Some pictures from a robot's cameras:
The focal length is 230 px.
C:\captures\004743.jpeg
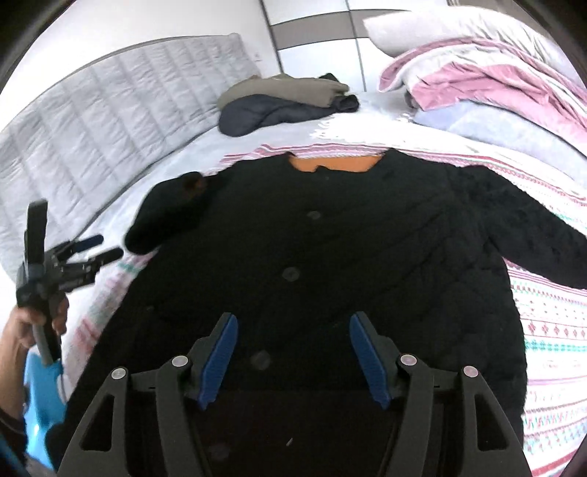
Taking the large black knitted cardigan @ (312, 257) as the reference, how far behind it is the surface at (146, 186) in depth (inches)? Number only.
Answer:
14.4
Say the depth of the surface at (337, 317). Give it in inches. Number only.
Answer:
8.0
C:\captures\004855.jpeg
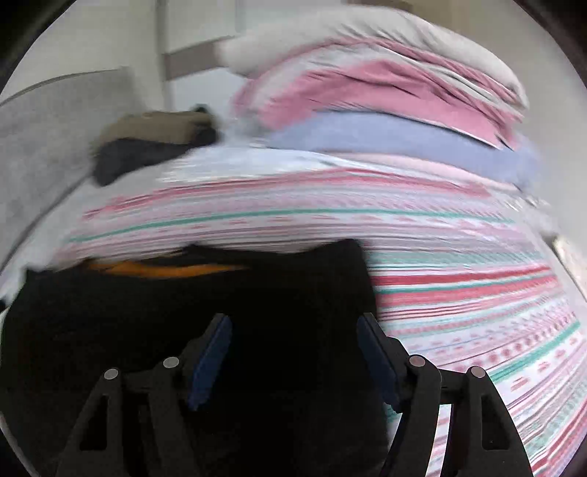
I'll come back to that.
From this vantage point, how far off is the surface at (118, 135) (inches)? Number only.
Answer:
24.4
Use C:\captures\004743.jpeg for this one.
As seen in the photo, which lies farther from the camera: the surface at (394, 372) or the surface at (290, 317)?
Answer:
surface at (290, 317)
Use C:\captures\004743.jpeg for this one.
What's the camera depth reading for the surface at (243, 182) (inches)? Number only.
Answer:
16.0
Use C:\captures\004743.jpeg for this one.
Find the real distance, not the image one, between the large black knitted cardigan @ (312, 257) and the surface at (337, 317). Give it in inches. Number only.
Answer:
3.2
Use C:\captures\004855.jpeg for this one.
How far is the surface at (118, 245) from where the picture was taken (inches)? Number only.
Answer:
15.4
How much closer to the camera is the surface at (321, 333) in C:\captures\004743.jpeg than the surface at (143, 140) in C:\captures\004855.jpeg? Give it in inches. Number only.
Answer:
18.2
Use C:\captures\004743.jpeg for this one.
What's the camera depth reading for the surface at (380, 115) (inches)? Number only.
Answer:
26.3
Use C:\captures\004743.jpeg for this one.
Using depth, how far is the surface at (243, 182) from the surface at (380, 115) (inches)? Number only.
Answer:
24.3
